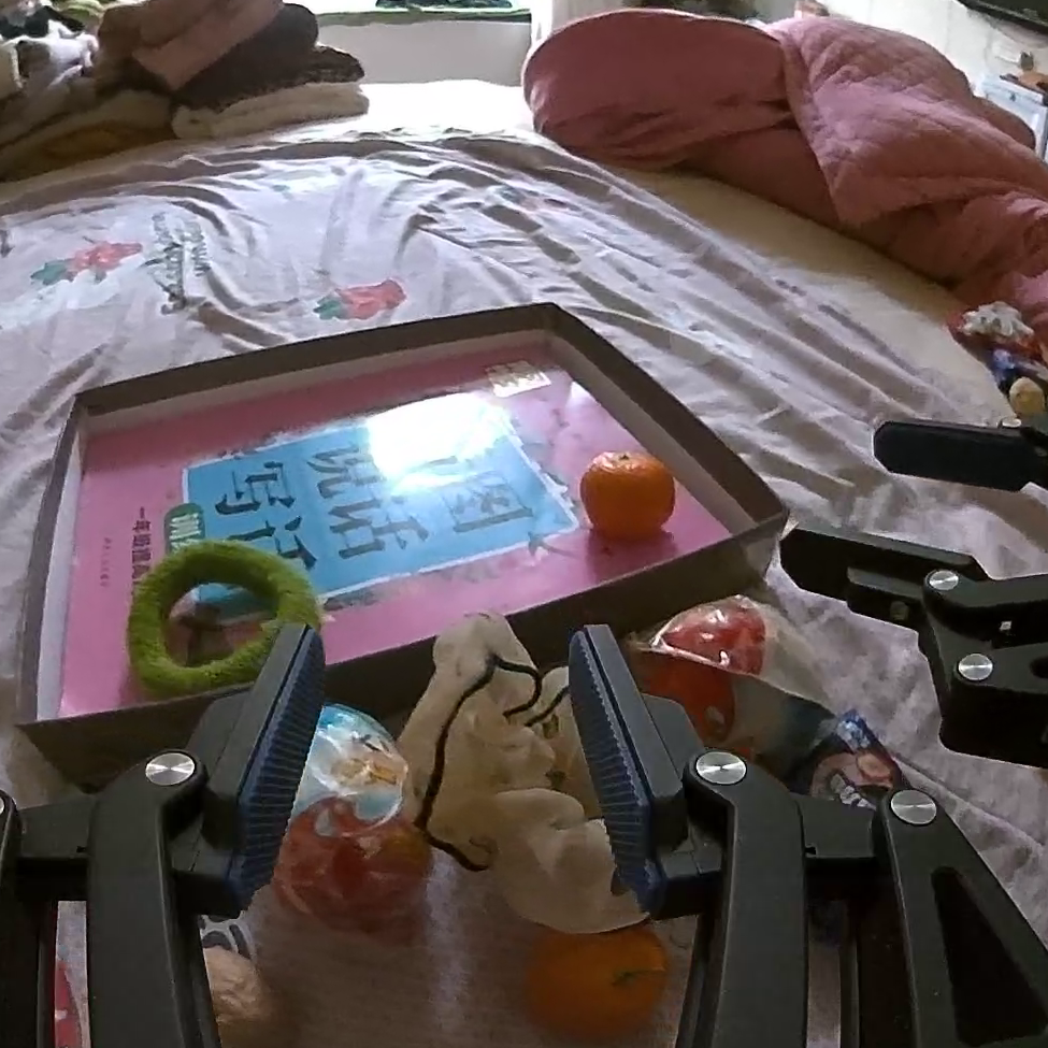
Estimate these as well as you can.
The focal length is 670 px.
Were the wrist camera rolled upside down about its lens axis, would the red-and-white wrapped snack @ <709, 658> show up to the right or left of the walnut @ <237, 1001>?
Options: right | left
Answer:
left
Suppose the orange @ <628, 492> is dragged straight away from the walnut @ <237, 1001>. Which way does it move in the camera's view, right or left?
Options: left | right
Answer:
right
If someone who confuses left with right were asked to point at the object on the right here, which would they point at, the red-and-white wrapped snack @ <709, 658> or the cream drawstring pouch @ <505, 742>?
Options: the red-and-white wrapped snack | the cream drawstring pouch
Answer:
the cream drawstring pouch
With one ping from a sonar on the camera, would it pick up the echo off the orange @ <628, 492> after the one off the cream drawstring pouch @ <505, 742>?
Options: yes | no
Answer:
yes
